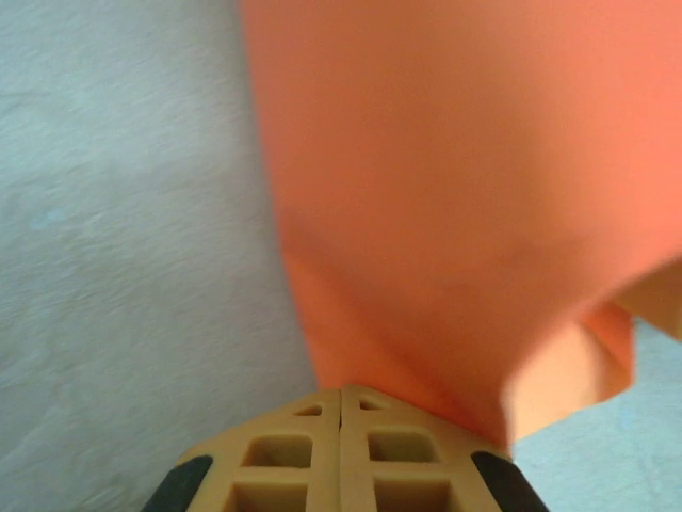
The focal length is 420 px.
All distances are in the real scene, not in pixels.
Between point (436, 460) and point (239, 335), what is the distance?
51 mm

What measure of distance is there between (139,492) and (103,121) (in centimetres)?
7.9

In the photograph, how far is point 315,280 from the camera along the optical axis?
9.7cm

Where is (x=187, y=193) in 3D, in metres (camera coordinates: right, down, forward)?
(-0.034, -0.013, 0.094)

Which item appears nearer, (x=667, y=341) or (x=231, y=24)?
(x=231, y=24)

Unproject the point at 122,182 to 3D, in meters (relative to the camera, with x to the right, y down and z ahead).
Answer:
(-0.046, -0.015, 0.088)

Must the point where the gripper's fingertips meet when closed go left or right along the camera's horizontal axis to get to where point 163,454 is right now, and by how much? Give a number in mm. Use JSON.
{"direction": "left", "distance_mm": 38}

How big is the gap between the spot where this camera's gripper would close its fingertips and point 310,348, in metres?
0.015

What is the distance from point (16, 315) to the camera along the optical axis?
8.0cm

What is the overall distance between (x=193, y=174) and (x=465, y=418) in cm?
7.6

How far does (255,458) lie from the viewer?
0.069 meters

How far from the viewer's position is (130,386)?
87 mm

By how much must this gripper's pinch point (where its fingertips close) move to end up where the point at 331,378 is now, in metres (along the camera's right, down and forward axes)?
(-0.002, -0.005, 0.004)

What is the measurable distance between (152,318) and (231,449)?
0.037 m

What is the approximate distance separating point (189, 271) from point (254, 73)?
50 mm

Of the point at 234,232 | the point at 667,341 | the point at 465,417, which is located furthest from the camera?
the point at 667,341

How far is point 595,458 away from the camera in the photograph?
0.456ft

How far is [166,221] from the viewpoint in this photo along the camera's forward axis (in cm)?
9.2

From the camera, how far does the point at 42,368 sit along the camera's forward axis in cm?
8.1

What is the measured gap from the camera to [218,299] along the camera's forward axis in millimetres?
95

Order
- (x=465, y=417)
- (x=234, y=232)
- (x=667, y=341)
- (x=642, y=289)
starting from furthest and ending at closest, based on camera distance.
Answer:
(x=667, y=341) → (x=642, y=289) → (x=234, y=232) → (x=465, y=417)

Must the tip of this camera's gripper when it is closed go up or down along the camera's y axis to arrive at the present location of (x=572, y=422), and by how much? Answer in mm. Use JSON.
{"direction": "down", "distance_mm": 22}

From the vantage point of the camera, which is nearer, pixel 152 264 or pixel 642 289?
pixel 152 264

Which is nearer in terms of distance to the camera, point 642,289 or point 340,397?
point 340,397

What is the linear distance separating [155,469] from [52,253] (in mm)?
50

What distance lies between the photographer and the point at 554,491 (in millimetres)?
131

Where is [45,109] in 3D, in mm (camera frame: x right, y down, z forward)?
(-59, -29, 84)
